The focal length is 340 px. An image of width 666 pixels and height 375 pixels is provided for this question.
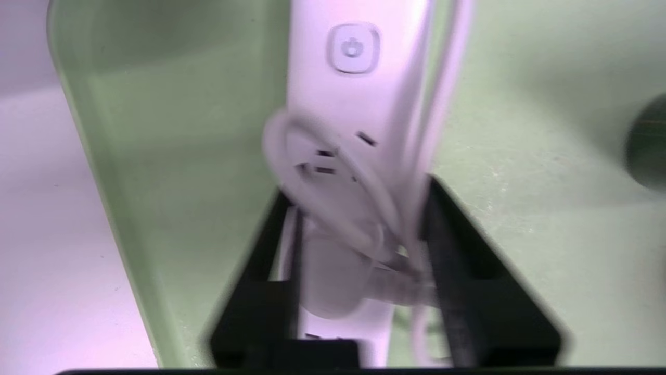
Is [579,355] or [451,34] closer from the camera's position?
[451,34]

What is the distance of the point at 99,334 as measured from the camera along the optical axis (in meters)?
0.186

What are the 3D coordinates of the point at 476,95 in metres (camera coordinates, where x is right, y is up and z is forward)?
(0.065, 0.043, 0.151)

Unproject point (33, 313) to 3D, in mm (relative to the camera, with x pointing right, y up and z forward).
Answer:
(-165, -69, 184)

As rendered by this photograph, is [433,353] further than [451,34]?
Yes

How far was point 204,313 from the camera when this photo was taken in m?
0.178

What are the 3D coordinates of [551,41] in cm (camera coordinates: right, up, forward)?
(9.6, 6.4, 14.5)

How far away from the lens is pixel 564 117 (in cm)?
15.2

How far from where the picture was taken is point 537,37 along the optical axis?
145 millimetres

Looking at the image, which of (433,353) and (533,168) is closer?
(533,168)

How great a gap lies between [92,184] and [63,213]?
2.4cm

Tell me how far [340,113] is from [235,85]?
0.050 metres

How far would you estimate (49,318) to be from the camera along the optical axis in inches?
7.25

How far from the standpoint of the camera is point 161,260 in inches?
6.77

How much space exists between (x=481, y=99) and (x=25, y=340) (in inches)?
10.76

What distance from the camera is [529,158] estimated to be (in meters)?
0.156

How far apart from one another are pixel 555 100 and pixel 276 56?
0.127m

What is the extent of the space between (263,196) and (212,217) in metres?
0.028

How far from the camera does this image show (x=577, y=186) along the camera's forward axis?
158 mm

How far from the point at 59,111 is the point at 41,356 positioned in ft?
0.460

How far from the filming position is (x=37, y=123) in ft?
0.529
